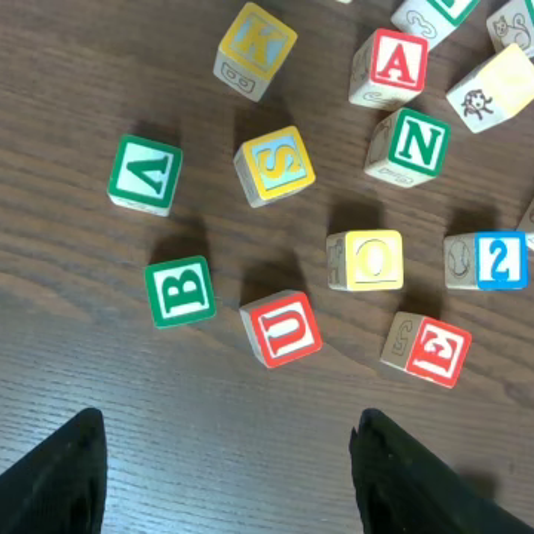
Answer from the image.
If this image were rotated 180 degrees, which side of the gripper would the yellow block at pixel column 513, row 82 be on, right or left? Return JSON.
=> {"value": "left"}
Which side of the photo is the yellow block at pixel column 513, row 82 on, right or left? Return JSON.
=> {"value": "right"}
